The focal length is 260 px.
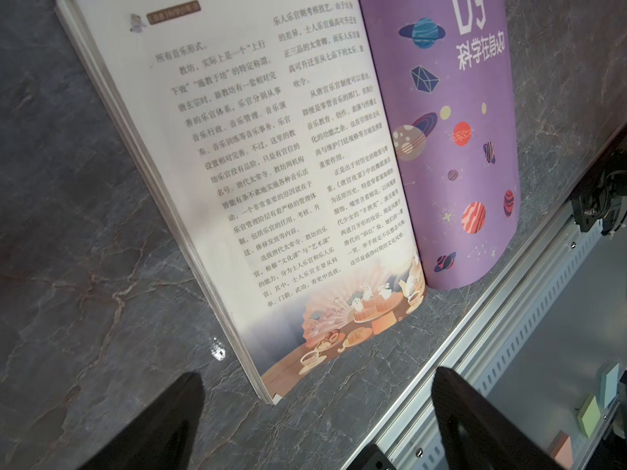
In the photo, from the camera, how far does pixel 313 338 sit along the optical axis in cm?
21.7

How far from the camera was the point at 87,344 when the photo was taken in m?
0.159

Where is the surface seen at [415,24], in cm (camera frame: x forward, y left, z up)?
(17.8, -7.0, 13.6)

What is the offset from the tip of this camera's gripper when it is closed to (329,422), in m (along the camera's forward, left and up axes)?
(0.150, -0.013, -0.114)

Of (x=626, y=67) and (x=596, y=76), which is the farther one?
(x=626, y=67)

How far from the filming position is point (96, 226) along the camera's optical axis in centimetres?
15.3

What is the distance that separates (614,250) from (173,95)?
69.7cm

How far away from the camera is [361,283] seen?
217mm

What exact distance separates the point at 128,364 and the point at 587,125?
58.5 centimetres

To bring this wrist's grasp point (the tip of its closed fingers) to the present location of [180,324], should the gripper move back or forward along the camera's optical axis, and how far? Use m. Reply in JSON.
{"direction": "forward", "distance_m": 0.083}

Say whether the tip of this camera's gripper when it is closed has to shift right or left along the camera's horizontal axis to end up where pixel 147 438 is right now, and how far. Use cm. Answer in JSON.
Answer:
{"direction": "left", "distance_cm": 4.4}

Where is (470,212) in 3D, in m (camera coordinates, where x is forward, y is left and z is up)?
(0.224, -0.136, 0.018)

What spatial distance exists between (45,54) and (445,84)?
0.784 ft

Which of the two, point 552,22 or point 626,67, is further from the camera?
point 626,67

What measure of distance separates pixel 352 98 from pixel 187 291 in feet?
0.572

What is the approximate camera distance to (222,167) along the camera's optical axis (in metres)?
0.175

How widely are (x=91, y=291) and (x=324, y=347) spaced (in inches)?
6.43

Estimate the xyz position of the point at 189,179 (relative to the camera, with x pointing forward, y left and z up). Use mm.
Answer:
(168, 78, 33)

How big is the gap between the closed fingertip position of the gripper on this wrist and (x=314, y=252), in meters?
0.118

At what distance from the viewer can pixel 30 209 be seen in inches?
5.52

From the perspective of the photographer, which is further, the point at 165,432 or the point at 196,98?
the point at 196,98

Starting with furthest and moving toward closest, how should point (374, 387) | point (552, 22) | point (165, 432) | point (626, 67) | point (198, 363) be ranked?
point (626, 67) → point (552, 22) → point (374, 387) → point (198, 363) → point (165, 432)

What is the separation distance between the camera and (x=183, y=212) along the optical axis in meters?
0.169

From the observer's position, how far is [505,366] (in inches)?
13.89

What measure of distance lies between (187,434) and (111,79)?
0.167 metres

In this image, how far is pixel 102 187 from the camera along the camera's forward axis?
5.94 inches

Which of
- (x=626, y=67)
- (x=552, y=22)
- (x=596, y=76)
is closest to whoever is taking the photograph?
(x=552, y=22)
